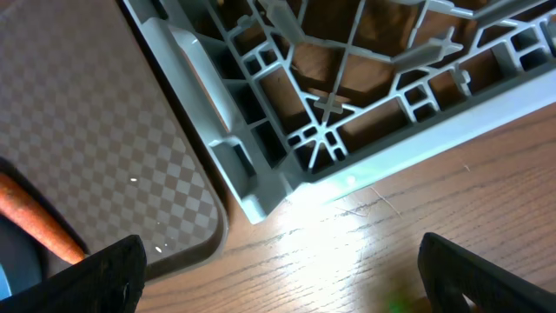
The off-center distance of the carrot from the gripper centerline is 9.9 inches left.
The axial distance from the jaws to the carrot is 6.1 inches.
